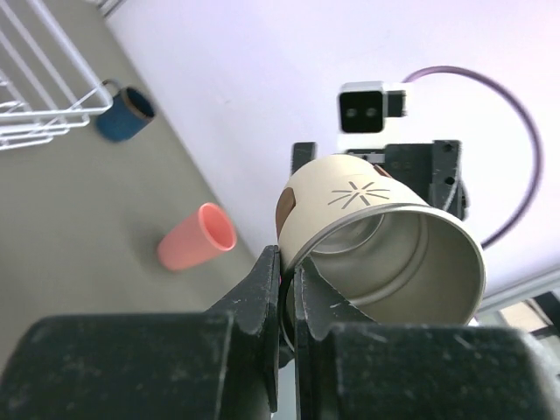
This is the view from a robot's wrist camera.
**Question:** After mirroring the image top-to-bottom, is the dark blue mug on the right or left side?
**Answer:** Left

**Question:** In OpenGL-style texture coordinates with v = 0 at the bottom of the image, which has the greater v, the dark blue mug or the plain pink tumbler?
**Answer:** The dark blue mug

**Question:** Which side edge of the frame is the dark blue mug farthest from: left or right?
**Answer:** Right

